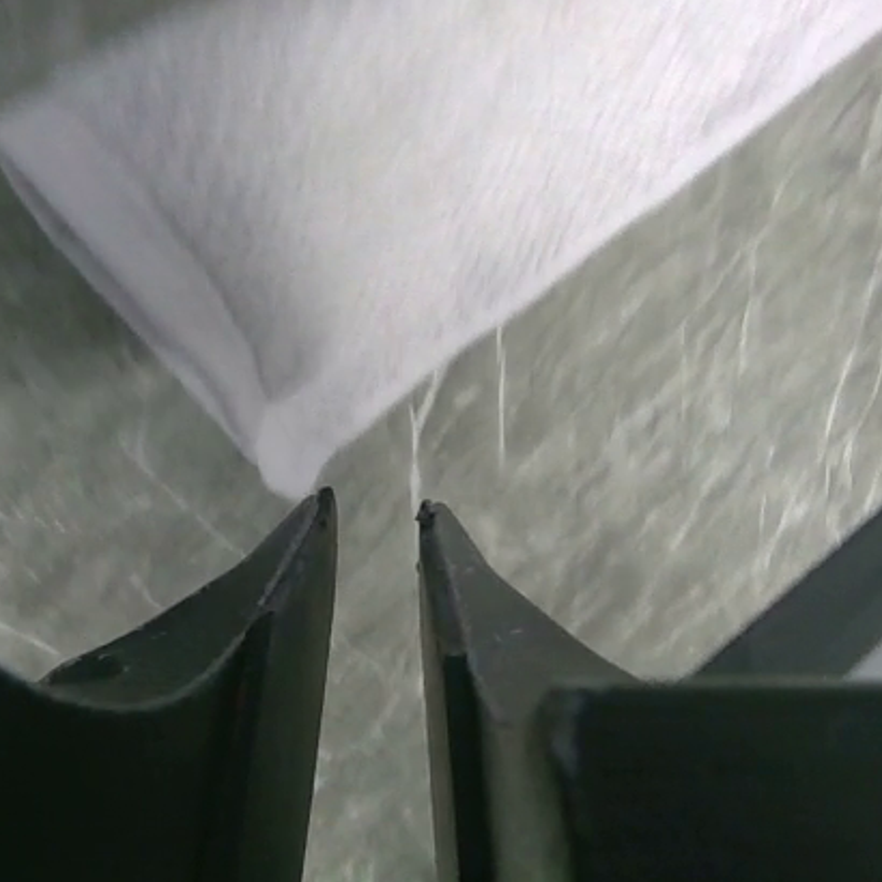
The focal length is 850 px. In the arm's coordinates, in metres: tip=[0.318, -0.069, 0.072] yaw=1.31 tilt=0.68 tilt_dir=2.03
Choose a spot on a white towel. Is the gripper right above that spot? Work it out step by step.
White towel: pixel (319, 177)
Spot straight below the gripper: (259, 402)
Error right in the image ≈ 0.016 m
Error up in the image ≈ 0.050 m
Image right, in the arm's axes = (cos(yaw), sin(yaw)) = (cos(1.31), sin(1.31)) = (0.258, 0.966)
Image up, in the arm's axes = (-sin(yaw), cos(yaw)) = (-0.966, 0.258)
Move = error right × image right + error up × image up = 0.016 × (0.258, 0.966) + 0.050 × (-0.966, 0.258) = (-0.044, 0.028) m
Goal = tip + move = (0.318, -0.069) + (-0.044, 0.028) = (0.274, -0.041) m
Length of the move = √((-0.044)² + 0.028²) = 0.052 m
Lined up (within 0.02 m)? 0.052 ≥ 0.02, so no
